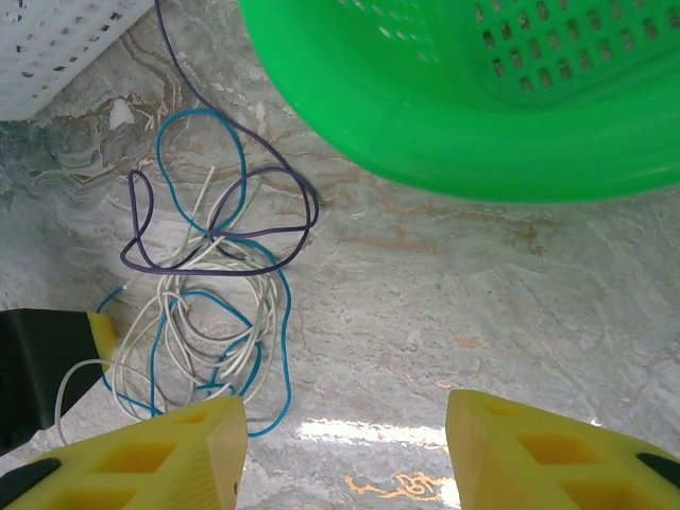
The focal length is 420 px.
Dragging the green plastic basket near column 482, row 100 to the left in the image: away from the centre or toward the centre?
toward the centre
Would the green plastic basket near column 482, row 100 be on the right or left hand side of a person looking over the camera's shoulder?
right
